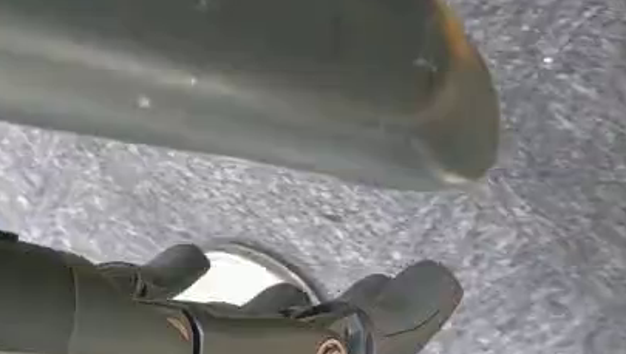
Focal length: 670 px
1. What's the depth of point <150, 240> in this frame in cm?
From the viewpoint of this photo, point <150, 240> is 100.6 cm away.
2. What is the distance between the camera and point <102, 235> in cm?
The distance from the camera to point <102, 235> comes out to 105.6 cm.
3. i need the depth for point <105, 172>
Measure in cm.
From the lens, point <105, 172> is about 100.8 cm away.
